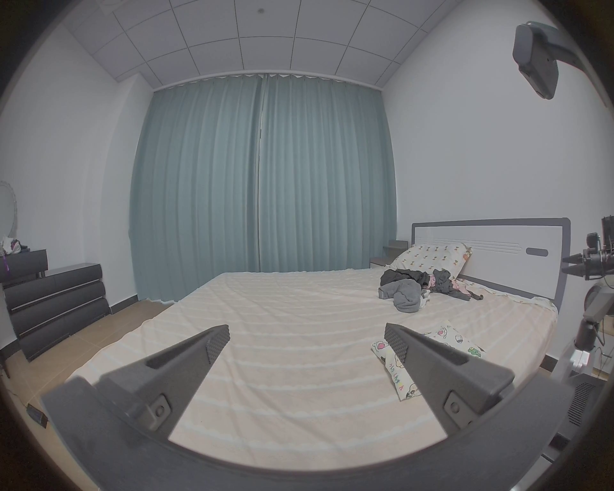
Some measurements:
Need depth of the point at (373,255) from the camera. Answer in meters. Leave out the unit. 2.01
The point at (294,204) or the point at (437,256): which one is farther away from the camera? point at (294,204)
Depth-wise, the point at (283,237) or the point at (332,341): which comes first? point at (332,341)
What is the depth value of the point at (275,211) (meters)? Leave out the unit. 1.70
